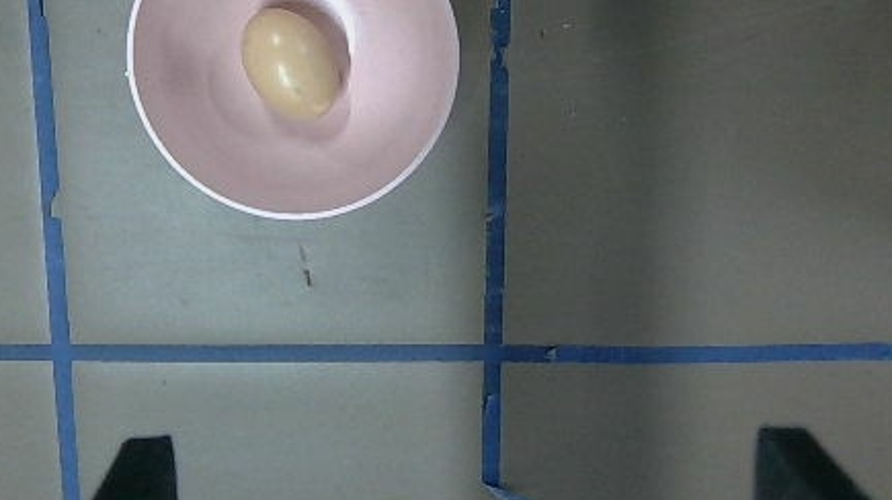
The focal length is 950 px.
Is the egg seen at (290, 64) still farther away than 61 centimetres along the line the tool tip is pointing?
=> No
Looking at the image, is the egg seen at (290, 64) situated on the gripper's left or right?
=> From the hand's current position, the egg seen at (290, 64) is to the left.
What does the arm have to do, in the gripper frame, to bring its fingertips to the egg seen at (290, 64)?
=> In the end effector's own frame, reaching the egg seen at (290, 64) takes a move of 6.0 centimetres to the left, 4.9 centimetres up and 30.3 centimetres forward.
